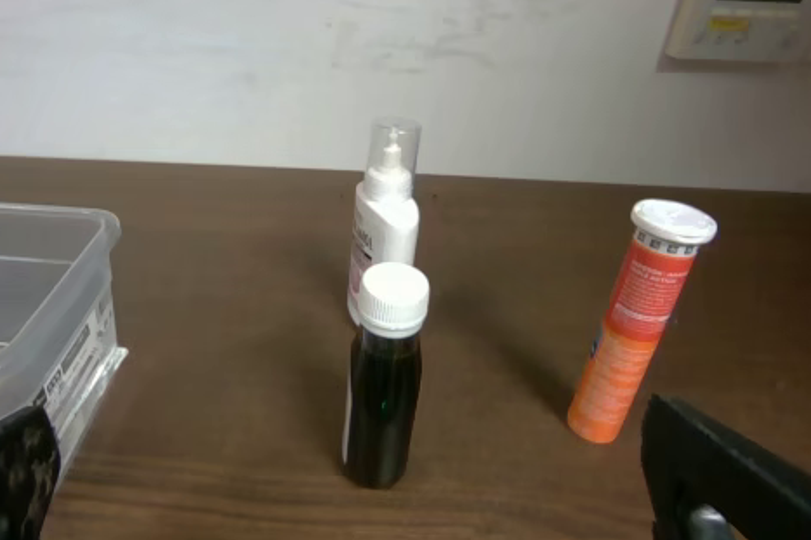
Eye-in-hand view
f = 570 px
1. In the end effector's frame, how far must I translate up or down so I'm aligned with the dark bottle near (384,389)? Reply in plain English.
The TCP, moving up or down in gripper coordinates to center on the dark bottle near (384,389), needs to go 9.5 cm down.
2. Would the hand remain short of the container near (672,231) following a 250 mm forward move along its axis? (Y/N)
N.
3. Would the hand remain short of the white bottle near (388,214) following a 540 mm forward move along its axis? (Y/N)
N.
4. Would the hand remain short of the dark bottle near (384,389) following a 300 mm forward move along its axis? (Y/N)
N.
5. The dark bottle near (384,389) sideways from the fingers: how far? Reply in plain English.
The sideways correction needed to align the end effector with the dark bottle near (384,389) is 2.5 cm to the right.
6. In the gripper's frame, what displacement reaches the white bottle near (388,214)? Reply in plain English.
Measured from the fingertips in the gripper frame, the white bottle near (388,214) lies 3.5 cm to the right, 6.0 cm down and 23.9 cm forward.
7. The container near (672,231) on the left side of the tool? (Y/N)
N.
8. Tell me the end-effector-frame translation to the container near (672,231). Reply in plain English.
Measured from the fingertips in the gripper's frame, the container near (672,231) lies 15.1 cm to the right, 3.1 cm down and 15.2 cm forward.
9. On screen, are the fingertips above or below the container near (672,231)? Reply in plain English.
In the image, the fingertips are below the container near (672,231).
